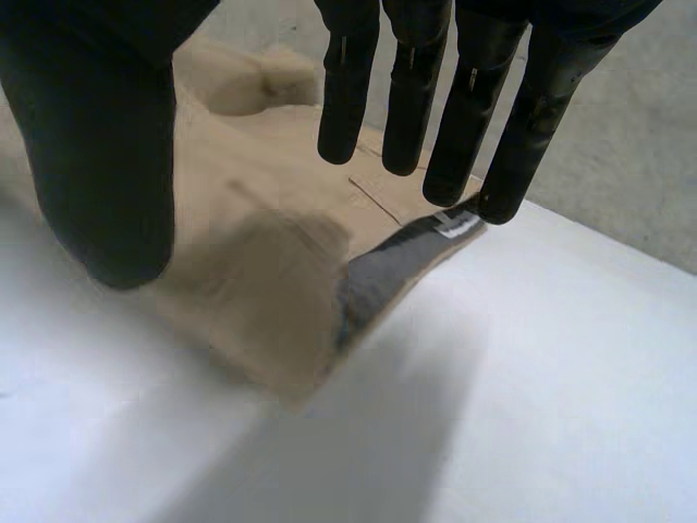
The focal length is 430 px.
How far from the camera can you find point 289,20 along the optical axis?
2.306ft

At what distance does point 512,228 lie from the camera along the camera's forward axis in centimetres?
51.0

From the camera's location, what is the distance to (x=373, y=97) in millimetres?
676

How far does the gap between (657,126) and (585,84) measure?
10.0 centimetres

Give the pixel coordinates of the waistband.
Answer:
[403,263]

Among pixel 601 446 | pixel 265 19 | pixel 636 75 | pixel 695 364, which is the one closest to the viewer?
pixel 601 446

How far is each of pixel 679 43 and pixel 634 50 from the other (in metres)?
0.042

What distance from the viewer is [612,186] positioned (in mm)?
563

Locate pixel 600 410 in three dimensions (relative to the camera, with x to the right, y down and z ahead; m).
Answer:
(0.177, 0.105, 0.294)

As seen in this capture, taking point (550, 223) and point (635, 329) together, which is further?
point (550, 223)

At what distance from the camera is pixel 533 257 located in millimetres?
458

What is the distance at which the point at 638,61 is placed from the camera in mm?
511

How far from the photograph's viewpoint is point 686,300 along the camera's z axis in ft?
1.590

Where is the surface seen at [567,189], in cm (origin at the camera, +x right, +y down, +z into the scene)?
(30.8, -9.5, 58.9)

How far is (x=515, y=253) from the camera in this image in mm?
453

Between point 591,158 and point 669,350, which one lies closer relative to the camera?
point 669,350

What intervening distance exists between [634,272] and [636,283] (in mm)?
30

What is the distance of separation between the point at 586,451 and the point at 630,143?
439mm
